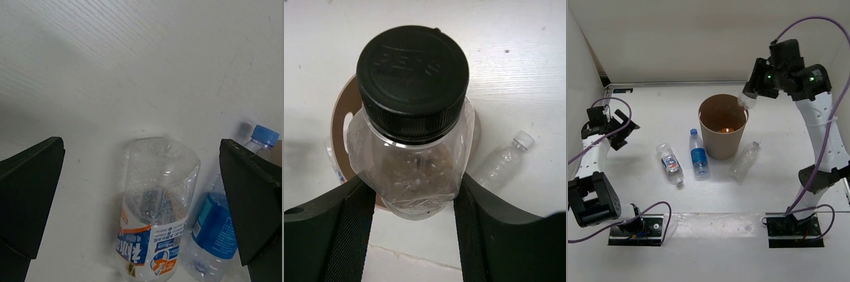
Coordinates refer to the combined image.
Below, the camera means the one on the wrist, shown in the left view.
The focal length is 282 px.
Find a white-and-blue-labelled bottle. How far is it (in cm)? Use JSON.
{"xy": [154, 210], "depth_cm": 27.2}
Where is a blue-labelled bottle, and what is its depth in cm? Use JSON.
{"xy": [220, 221], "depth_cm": 36.1}
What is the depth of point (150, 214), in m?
0.274
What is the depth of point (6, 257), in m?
0.093
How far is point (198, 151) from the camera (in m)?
0.365
